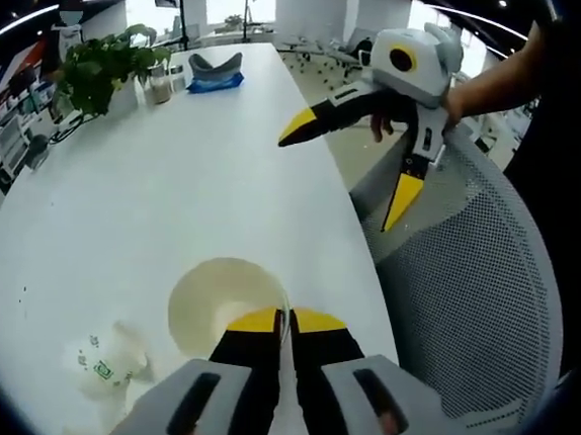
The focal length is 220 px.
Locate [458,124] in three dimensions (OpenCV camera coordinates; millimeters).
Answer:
(195, -103, 173)

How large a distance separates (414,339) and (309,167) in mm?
297

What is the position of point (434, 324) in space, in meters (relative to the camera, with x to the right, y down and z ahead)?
(0.161, 0.121, 0.177)

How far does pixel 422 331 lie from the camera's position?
0.619 feet

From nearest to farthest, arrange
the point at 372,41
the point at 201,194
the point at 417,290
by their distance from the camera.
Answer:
the point at 417,290, the point at 201,194, the point at 372,41

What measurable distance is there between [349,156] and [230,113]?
1.512 meters

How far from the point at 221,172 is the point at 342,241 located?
8.22 inches

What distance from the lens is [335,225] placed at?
0.278 meters

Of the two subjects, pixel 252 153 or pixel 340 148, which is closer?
pixel 252 153

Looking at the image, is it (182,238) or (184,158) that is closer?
(182,238)

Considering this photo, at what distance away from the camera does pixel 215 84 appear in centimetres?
52.1

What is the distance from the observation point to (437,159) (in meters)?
0.148

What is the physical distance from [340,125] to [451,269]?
19.7 cm

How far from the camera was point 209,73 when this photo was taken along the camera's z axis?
494mm

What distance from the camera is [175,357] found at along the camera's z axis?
160 mm

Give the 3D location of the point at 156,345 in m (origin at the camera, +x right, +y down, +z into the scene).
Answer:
(-0.139, 0.138, 0.163)

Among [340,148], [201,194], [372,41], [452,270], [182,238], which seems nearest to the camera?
[452,270]

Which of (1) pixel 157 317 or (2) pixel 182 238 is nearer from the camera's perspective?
(1) pixel 157 317

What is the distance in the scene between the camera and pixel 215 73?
0.496 m

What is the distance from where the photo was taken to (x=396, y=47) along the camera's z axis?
123mm

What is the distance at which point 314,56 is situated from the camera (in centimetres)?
352.2

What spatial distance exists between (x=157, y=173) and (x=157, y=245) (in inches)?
5.75

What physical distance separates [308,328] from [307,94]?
9.357ft
